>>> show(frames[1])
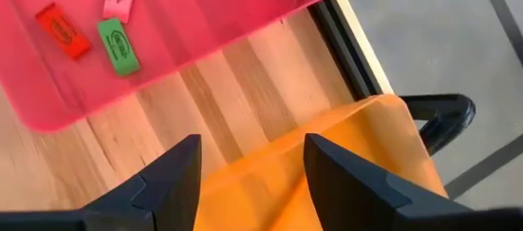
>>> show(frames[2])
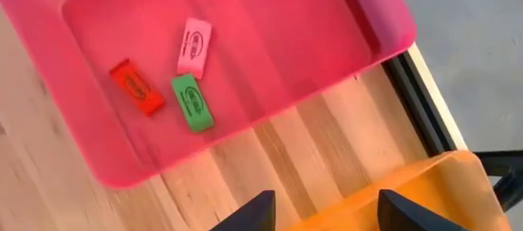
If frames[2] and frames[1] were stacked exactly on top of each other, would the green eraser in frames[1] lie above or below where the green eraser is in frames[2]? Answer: above
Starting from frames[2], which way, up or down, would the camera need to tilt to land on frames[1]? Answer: down
